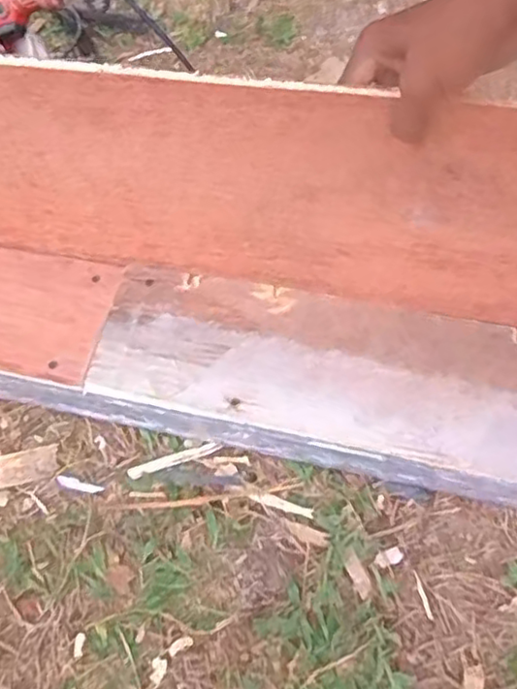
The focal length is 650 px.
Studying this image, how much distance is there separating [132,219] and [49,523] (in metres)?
0.276

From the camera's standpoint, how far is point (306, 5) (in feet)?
3.255

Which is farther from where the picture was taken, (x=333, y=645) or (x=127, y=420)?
(x=127, y=420)

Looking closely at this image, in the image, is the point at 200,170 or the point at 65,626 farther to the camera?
the point at 65,626

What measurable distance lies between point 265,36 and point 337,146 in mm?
642

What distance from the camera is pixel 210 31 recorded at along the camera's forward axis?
98.5 cm

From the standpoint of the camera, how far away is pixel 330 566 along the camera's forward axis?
568mm

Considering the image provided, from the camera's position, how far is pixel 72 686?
1.741 feet

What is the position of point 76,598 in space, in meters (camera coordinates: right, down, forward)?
(-0.147, 0.198, 0.563)

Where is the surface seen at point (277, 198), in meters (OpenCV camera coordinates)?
(0.015, -0.114, 0.490)

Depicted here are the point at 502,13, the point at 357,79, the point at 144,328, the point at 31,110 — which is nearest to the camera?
the point at 502,13

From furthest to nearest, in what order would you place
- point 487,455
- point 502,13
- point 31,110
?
1. point 487,455
2. point 31,110
3. point 502,13

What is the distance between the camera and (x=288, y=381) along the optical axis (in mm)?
569

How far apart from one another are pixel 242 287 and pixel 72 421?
0.704ft

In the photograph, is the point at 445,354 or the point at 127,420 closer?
the point at 445,354

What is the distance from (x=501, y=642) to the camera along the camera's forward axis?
544mm

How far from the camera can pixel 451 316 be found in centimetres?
57.8

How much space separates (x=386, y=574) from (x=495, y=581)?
0.279 feet

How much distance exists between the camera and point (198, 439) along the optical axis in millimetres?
636

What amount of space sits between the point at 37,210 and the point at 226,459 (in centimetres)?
28.9

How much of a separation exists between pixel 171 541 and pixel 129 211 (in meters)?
0.283

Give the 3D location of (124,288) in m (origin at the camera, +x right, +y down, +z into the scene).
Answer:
(-0.128, -0.055, 0.616)

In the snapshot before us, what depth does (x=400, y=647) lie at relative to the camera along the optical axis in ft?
1.773
